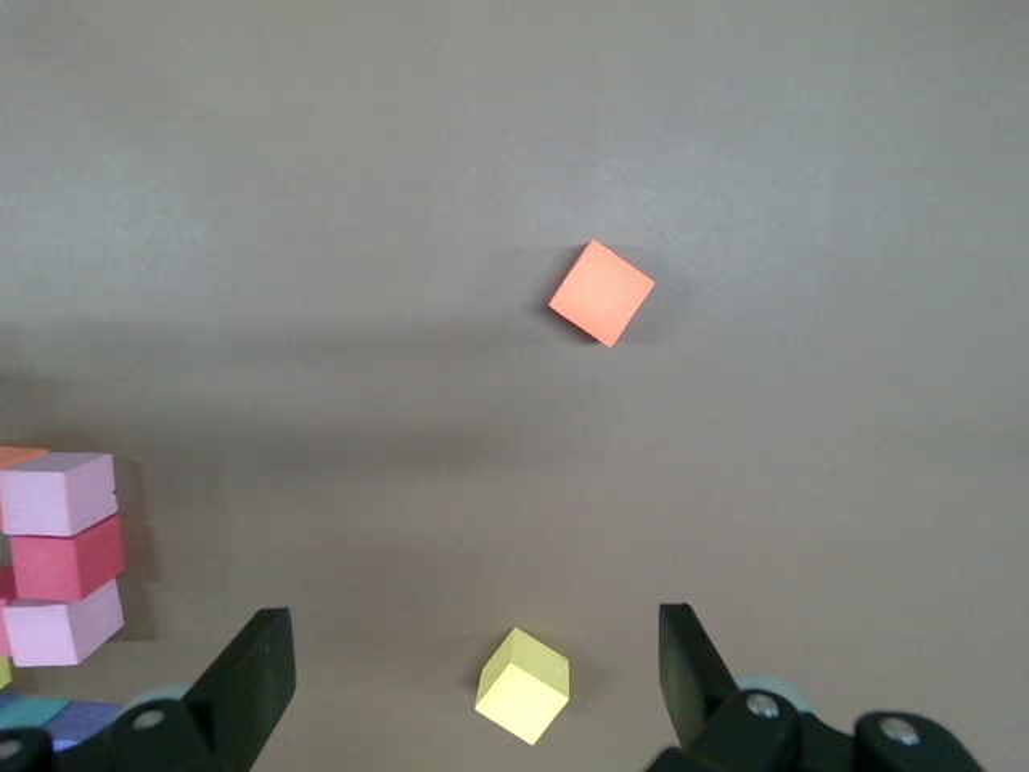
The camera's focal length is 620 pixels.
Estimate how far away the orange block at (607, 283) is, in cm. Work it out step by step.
Actual span ~ 5.9 cm
Opposite edges: (580, 325), (623, 261)
Span in the image = sqrt((623 - 580)**2 + (325 - 261)**2) = 77 px
Distance = focal length * actual span / span in the image = 620 * 5.9 / 77 = 47.5 cm
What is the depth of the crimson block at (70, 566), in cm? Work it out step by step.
Actual span ~ 5.6 cm
Opposite edges: (65, 538), (77, 598)
Span in the image = sqrt((77 - 65)**2 + (598 - 538)**2) = 61 px
Distance = focal length * actual span / span in the image = 620 * 5.6 / 61 = 56.9 cm
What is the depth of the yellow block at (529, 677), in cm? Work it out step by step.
Actual span ~ 7.8 cm
Opposite edges: (500, 725), (547, 649)
Span in the image = sqrt((547 - 500)**2 + (725 - 649)**2) = 89 px
Distance = focal length * actual span / span in the image = 620 * 7.8 / 89 = 54.3 cm
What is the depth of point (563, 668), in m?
0.591
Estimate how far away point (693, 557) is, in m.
0.583
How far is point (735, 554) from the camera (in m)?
0.580
